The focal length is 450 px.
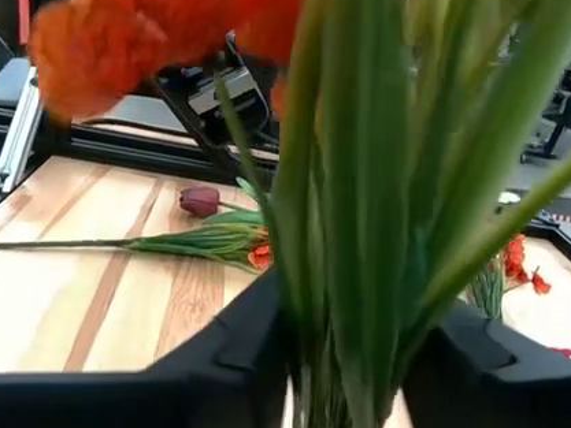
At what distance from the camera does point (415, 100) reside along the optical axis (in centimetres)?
6.8

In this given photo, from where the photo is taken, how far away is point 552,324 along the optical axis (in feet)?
1.530

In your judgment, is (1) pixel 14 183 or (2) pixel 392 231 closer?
(2) pixel 392 231

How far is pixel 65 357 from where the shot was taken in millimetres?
315

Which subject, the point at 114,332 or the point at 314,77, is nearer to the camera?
the point at 314,77

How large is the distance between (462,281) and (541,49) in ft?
0.124

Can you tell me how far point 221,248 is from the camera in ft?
1.469

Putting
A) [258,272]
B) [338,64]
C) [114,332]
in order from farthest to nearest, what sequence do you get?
1. [258,272]
2. [114,332]
3. [338,64]

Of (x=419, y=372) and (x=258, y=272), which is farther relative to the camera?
(x=258, y=272)

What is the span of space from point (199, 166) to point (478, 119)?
0.550m

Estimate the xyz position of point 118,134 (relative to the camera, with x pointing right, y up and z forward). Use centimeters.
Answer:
(-23.5, 11.2, 63.3)

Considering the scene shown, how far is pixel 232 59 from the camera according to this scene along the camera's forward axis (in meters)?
0.193

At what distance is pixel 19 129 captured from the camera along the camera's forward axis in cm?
52.7

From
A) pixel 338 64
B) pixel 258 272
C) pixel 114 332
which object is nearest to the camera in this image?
pixel 338 64

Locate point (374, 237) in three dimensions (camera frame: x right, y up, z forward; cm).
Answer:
(1.4, -0.4, 7.1)

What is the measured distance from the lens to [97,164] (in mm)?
593

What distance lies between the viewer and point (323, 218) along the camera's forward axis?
0.243 feet

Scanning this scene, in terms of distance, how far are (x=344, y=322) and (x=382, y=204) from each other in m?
0.021

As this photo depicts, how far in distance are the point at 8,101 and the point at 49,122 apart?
0.956 ft

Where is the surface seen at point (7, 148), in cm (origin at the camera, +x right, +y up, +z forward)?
(-31.8, 7.5, 51.6)

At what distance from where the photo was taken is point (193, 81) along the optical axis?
0.207 meters

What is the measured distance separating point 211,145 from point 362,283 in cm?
17.5

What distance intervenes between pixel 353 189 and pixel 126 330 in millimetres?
324
